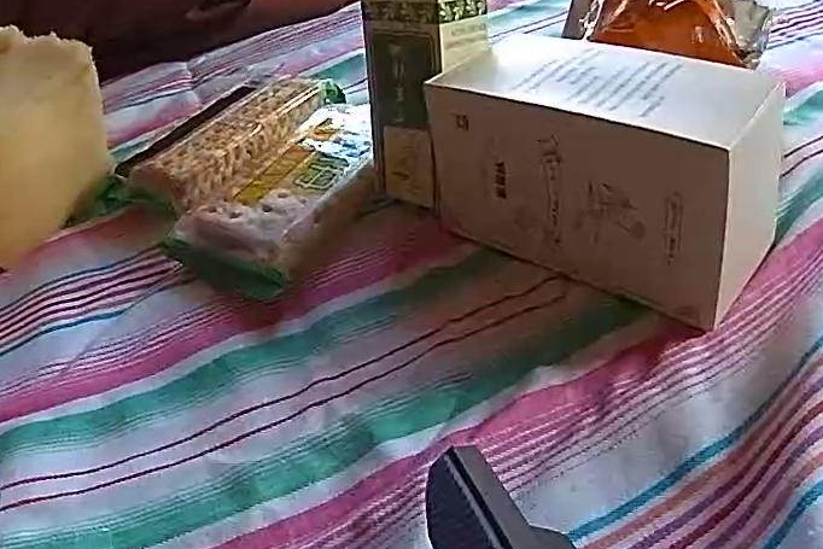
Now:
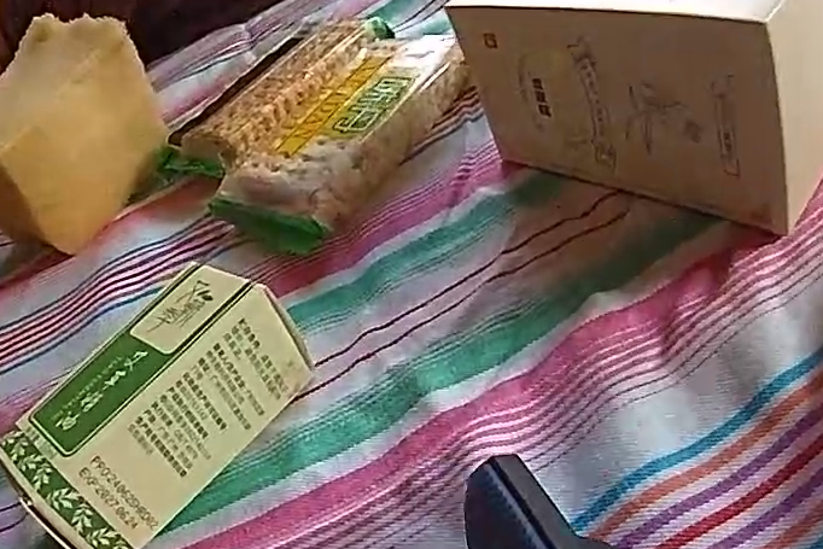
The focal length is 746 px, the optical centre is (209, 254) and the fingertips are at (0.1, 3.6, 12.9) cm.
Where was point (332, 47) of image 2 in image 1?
[285, 102]
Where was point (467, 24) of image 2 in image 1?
[440, 103]
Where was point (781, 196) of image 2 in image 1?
[712, 297]
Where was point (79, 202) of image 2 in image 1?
[21, 219]
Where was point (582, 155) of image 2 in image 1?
[529, 238]
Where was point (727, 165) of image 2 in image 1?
[668, 266]
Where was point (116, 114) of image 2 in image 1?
[70, 137]
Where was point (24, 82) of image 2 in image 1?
out of view
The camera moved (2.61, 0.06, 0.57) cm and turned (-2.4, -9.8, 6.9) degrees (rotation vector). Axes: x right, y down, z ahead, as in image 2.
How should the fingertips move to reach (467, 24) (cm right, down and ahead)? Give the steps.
Same point in image 1: (440, 103)
Lens distortion: too large to triangulate
Depth by eye ≈ 18.4 cm
Right of the camera ≈ 6.9 cm
Down from the camera ≈ -6.2 cm
From the fingertips = (right, down, depth) − fingertips = (6.9, -6.2, 18.4) − (0.1, 3.6, 12.9) = (6.8, -9.8, 5.5) cm
Is that point where the fingertips would close? no
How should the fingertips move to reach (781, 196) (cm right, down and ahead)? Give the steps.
Same point in image 1: (712, 297)
Lens distortion: too large to triangulate
Depth by eye ≈ 12.3 cm
Right of the camera ≈ 12.1 cm
Down from the camera ≈ -1.2 cm
From the fingertips = (right, down, depth) − fingertips = (12.1, -1.2, 12.3) − (0.1, 3.6, 12.9) = (12.0, -4.8, -0.6) cm
Is that point where the fingertips would close? no
